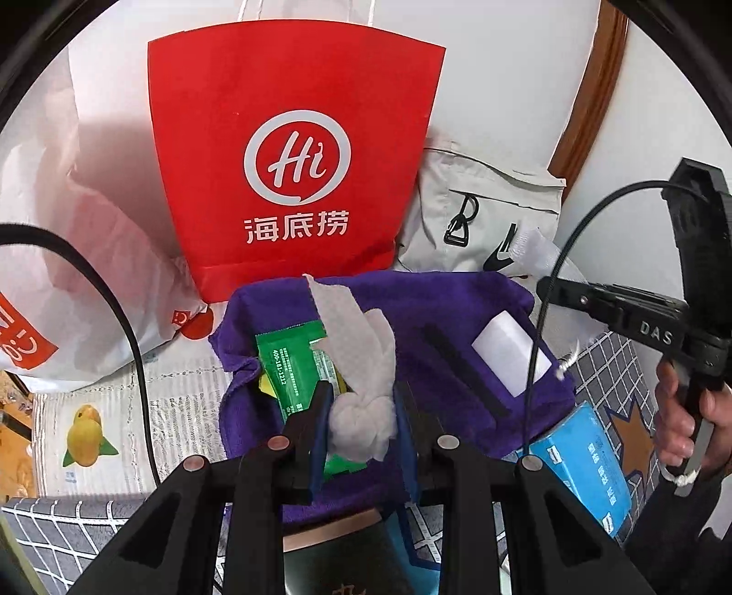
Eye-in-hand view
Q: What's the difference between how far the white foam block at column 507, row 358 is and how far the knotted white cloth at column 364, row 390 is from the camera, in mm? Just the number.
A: 151
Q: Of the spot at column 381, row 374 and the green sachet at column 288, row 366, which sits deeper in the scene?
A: green sachet at column 288, row 366
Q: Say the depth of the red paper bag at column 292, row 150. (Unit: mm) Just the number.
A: 182
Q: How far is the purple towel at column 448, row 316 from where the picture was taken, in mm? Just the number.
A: 324
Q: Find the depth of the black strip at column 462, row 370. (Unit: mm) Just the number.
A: 281
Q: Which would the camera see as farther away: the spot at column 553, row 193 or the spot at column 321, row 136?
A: spot at column 553, row 193
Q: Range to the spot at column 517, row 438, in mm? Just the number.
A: 205
